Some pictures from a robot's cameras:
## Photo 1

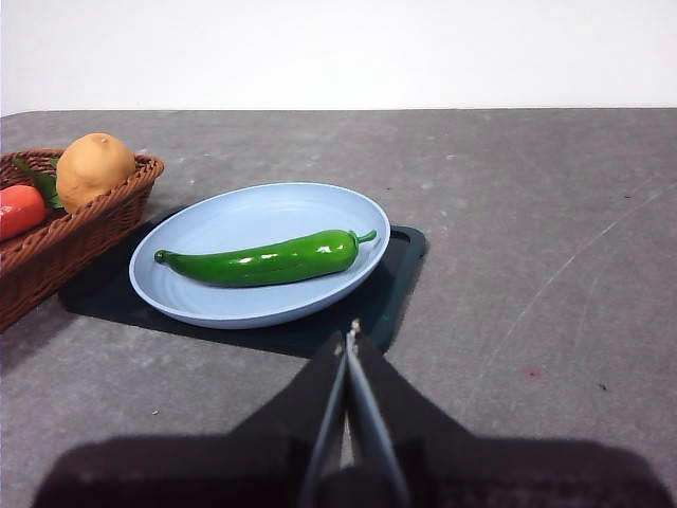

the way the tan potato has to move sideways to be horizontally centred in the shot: right.
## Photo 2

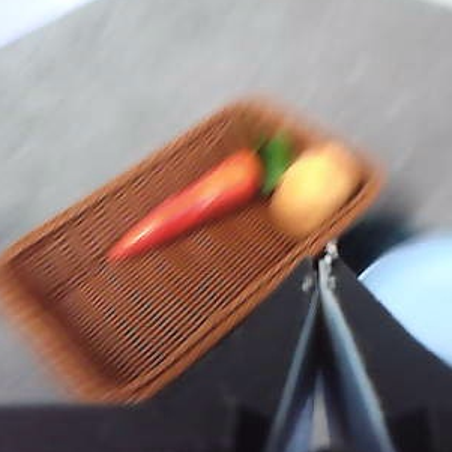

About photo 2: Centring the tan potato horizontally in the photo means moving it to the left.
